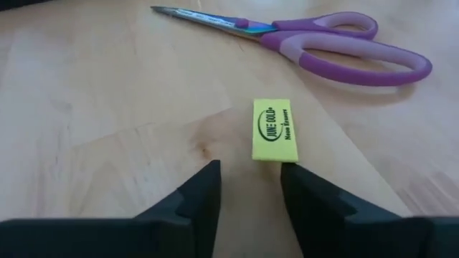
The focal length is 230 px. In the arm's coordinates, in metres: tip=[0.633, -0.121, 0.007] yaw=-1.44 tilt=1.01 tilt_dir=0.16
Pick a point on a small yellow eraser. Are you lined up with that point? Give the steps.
Small yellow eraser: at (272, 130)
Spot straight below the gripper: (252, 171)
Gap right in the picture ~ 0.009 m
Gap up in the picture ~ 0.009 m
Picture right, in the arm's axes = (cos(yaw), sin(yaw)) = (cos(-1.44), sin(-1.44)) = (0.130, -0.991)
Picture up, in the arm's axes = (-sin(yaw), cos(yaw)) = (0.991, 0.130)
Move = gap right * picture right + gap up * picture up = 0.009 * (0.130, -0.991) + 0.009 * (0.991, 0.130) = (0.010, -0.008) m
Goal = tip + move = (0.633, -0.121) + (0.010, -0.008) = (0.643, -0.129) m
Length of the move = sqrt(0.010**2 + (-0.008)**2) = 0.013 m
Lined up (within 0.02 m)? 0.013 < 0.02, so yes
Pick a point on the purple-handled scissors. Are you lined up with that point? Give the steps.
Purple-handled scissors: at (323, 43)
Spot straight below the gripper: (252, 171)
Gap right in the picture ~ 0.046 m
Gap up in the picture ~ 0.071 m
Picture right, in the arm's axes = (cos(yaw), sin(yaw)) = (cos(-1.44), sin(-1.44)) = (0.130, -0.991)
Picture up, in the arm's axes = (-sin(yaw), cos(yaw)) = (0.991, 0.130)
Move = gap right * picture right + gap up * picture up = 0.046 * (0.130, -0.991) + 0.071 * (0.991, 0.130) = (0.076, -0.036) m
Goal = tip + move = (0.633, -0.121) + (0.076, -0.036) = (0.709, -0.157) m
Length of the move = sqrt(0.076**2 + (-0.036)**2) = 0.084 m
Lined up (within 0.02 m)? 0.084 >= 0.02, so no
